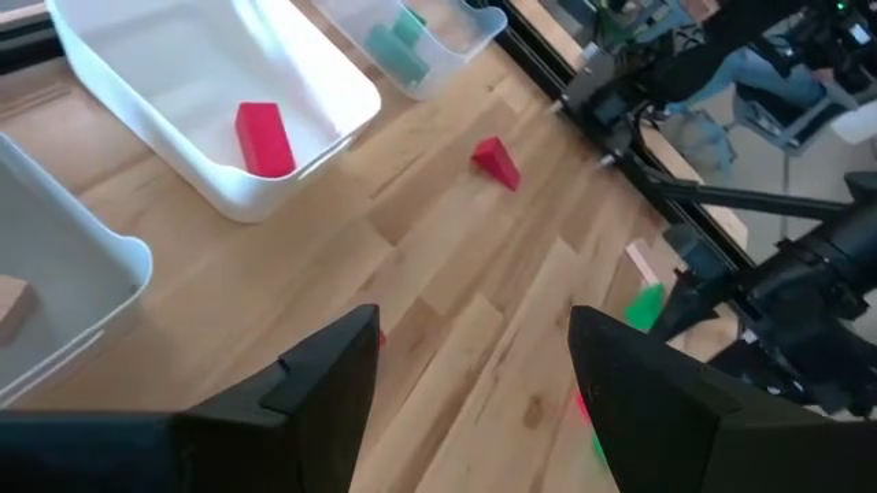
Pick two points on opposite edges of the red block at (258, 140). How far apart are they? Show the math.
Real span ≈ 3.6 cm
Edges: (240, 146), (284, 133)
Span in the image = √((284 - 240)² + (146 - 133)²) = 46 px
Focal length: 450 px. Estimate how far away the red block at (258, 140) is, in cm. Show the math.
Distance from the camera = focal length × real span / span in the image = 450 × 3.6 / 46 = 35.2 cm
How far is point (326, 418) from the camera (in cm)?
6.8
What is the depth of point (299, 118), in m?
0.404
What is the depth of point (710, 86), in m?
0.527
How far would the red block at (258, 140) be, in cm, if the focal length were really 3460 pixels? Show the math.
Distance from the camera = focal length × real span / span in the image = 3460 × 3.6 / 46 = 270.8 cm
